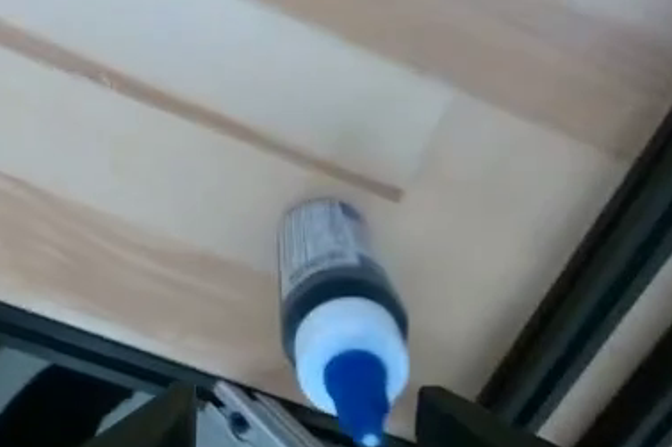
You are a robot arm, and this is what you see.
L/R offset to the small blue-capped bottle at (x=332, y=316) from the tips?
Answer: 0.010 m to the right
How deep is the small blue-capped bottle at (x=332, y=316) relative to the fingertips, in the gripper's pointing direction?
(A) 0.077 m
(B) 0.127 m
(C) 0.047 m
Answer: (C) 0.047 m
